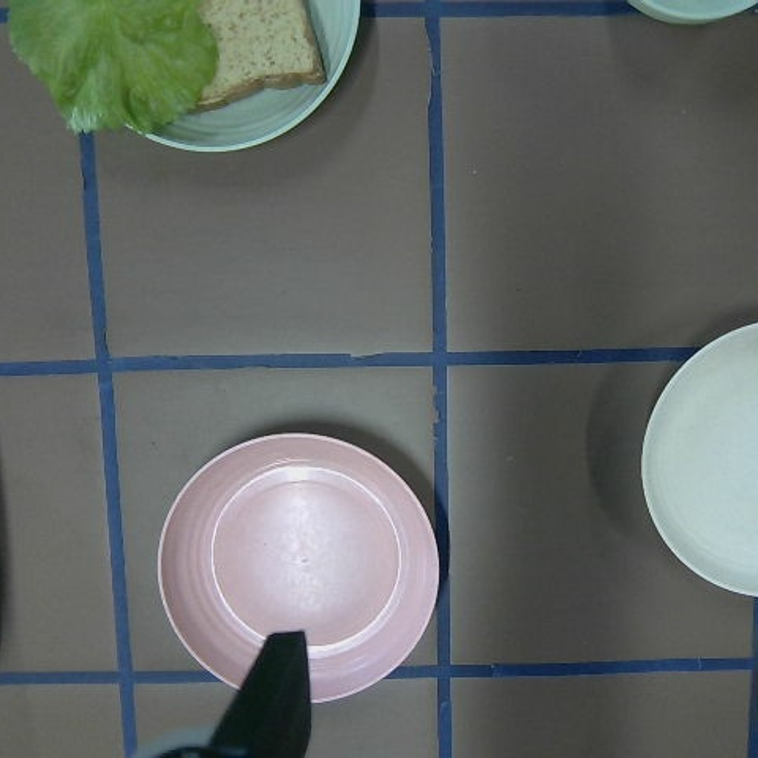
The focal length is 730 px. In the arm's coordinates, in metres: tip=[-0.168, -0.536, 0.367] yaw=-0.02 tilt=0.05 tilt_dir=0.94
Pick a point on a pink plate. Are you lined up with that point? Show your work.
Pink plate: at (296, 532)
Spot straight below the gripper: (477, 420)
Offset right in the picture ~ -0.137 m
Offset up in the picture ~ -0.082 m
Picture right, in the arm's axes = (cos(yaw), sin(yaw)) = (cos(-0.02), sin(-0.02)) = (1.000, -0.020)
Picture up, in the arm's axes = (-sin(yaw), cos(yaw)) = (0.020, 1.000)
Move = offset right * picture right + offset up * picture up = -0.137 * (1.000, -0.020) + (-0.082) * (0.020, 1.000) = (-0.139, -0.079) m
Target = tip + move = (-0.168, -0.536) + (-0.139, -0.079) = (-0.307, -0.615) m
Length of the move = sqrt((-0.139)**2 + (-0.079)**2) = 0.160 m
Lined up (within 0.02 m)? 0.160 >= 0.02, so no
